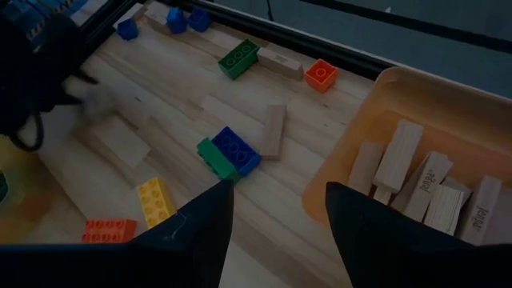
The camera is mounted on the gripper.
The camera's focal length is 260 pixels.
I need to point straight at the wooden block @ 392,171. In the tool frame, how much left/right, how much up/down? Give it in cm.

right by 12.1, then down by 5.8

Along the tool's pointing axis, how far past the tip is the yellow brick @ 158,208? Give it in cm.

18.3

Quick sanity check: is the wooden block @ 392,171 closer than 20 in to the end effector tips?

yes

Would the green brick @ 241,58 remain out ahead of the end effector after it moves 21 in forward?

no

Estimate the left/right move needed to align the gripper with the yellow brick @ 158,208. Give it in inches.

left by 5.4

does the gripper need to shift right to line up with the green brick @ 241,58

no

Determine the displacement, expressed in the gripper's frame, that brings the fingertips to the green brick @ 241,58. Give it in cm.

left by 3.9, then up by 4.0, then forward by 32.8

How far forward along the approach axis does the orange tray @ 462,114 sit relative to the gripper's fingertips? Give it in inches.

7.0

